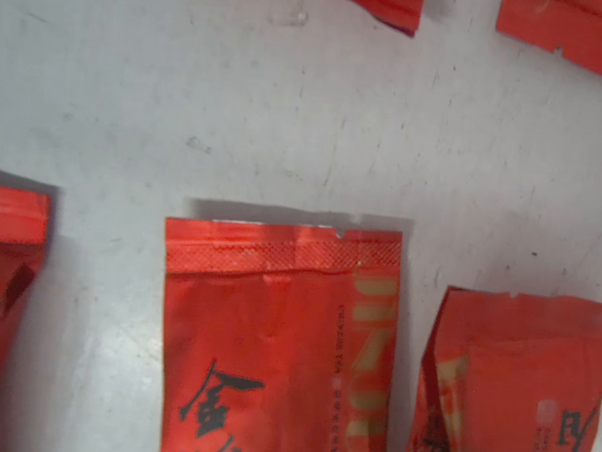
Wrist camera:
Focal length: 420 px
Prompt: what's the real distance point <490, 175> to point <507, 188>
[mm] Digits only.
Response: 6

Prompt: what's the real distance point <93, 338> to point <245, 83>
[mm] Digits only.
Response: 71

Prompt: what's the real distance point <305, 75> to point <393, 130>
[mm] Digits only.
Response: 25

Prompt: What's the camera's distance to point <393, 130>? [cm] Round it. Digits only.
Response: 11

